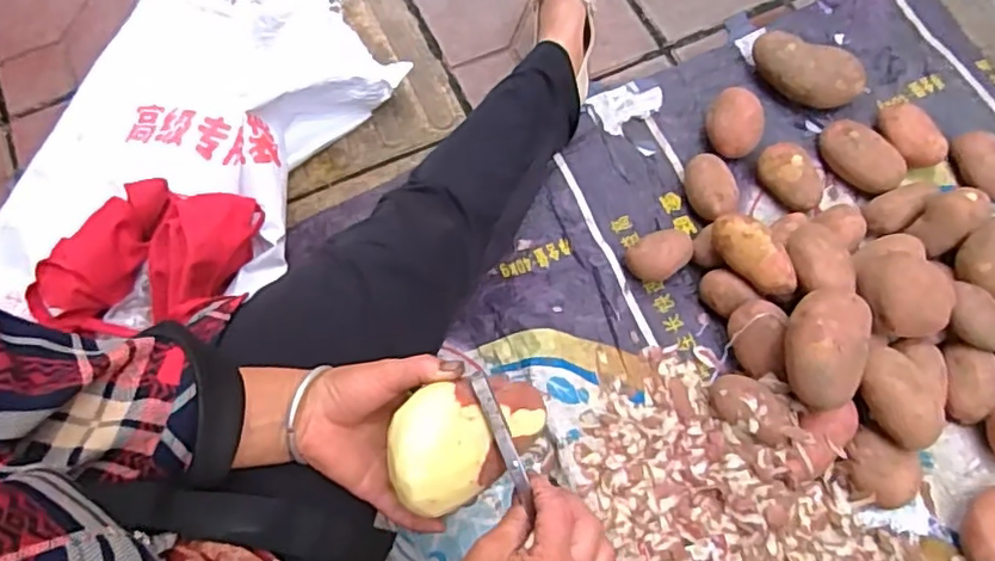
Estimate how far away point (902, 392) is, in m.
0.706
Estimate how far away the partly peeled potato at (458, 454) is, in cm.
47.7
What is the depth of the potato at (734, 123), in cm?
91.1
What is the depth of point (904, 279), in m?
0.735
